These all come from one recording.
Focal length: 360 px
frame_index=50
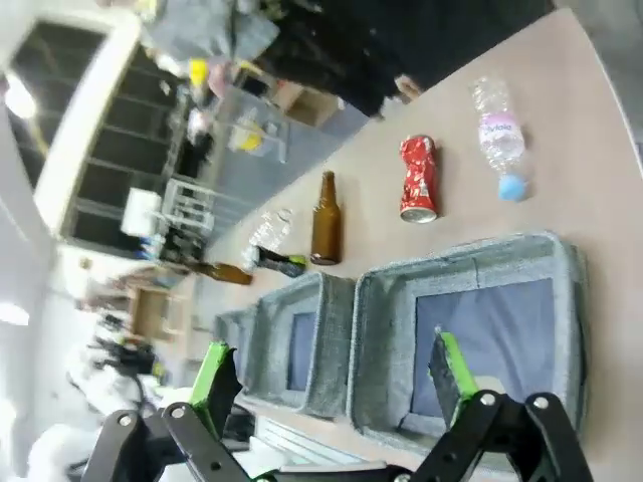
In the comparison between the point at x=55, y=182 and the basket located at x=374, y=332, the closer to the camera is the basket located at x=374, y=332.
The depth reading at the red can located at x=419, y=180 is 50 cm.
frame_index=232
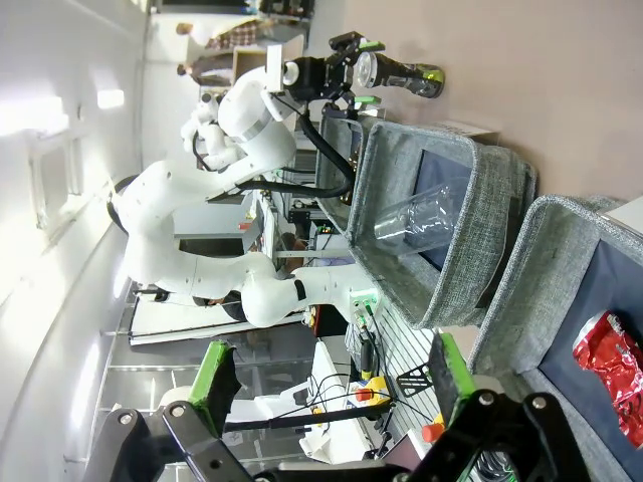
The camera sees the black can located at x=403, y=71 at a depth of 49 cm.
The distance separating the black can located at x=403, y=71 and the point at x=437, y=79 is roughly 6 cm.
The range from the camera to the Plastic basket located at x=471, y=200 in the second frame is 33 cm.
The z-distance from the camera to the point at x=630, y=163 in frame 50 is 27 cm.
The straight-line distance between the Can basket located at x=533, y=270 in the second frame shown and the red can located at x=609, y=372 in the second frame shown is 13 cm.
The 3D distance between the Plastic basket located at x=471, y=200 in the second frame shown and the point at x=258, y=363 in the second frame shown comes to 404 cm.
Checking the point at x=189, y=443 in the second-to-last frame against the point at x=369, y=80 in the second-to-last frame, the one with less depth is the point at x=189, y=443 in the second-to-last frame.
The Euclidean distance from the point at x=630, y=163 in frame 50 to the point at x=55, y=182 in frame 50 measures 516 cm.
